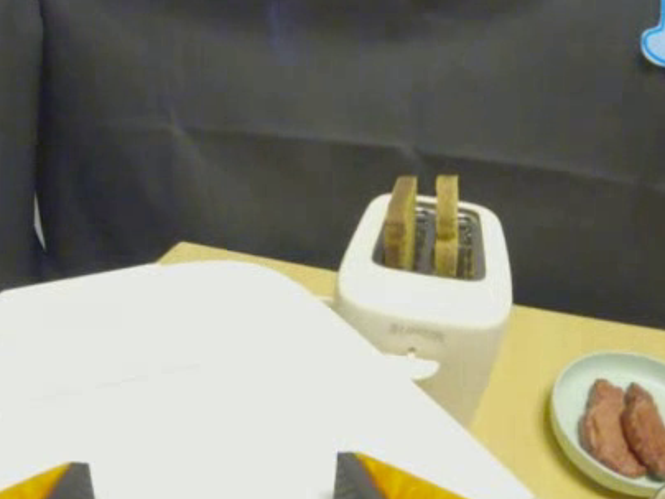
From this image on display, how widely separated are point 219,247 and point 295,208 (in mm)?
162

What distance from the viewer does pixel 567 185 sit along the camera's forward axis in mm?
684

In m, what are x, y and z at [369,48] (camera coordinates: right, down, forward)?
(0.063, -0.307, 0.673)

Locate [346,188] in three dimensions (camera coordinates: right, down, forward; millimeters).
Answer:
(22, -101, 771)

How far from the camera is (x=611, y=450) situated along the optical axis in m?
0.445

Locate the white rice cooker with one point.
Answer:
(152, 404)

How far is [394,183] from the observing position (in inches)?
29.53

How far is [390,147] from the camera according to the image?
2.389 feet

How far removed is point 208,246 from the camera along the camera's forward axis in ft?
2.862

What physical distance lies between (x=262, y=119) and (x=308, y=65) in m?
0.118

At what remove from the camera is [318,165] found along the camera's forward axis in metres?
0.767

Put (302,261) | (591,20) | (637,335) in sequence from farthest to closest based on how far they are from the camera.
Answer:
(302,261) → (637,335) → (591,20)

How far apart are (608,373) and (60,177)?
0.978 metres

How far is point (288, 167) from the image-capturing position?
2.551ft

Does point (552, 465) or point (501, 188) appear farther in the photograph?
point (501, 188)

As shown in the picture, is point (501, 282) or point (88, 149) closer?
point (501, 282)

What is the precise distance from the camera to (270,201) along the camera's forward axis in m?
0.810

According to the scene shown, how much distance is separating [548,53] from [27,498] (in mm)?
728
